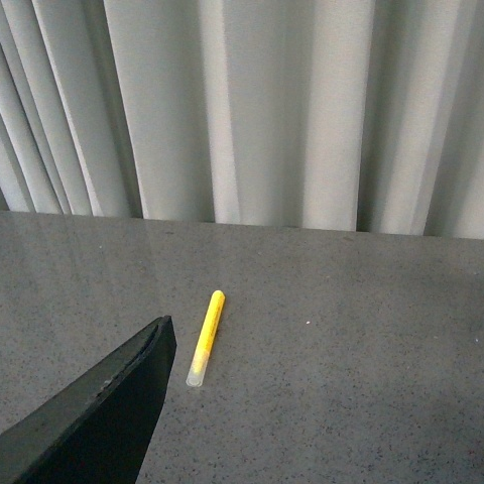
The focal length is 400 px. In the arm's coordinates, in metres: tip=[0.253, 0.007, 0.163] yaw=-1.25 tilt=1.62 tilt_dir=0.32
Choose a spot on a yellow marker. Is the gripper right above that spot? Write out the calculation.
Yellow marker: pixel (206, 342)
Going straight down, the gripper lands: below the picture
Gap right in the picture ≈ -0.096 m
Gap up in the picture ≈ 0.252 m
Picture right, in the arm's axes = (cos(yaw), sin(yaw)) = (cos(-1.25), sin(-1.25)) = (0.315, -0.949)
Picture up, in the arm's axes = (-sin(yaw), cos(yaw)) = (0.949, 0.315)
Move = gap right × picture right + gap up × picture up = -0.096 × (0.315, -0.949) + 0.252 × (0.949, 0.315) = (0.209, 0.170) m
Target = tip + move = (0.253, 0.007) + (0.209, 0.170) = (0.462, 0.177) m
Distance to move = √(0.209² + 0.170²) = 0.269 m
Lined up (within 0.02 m)? 0.269 ≥ 0.02, so no
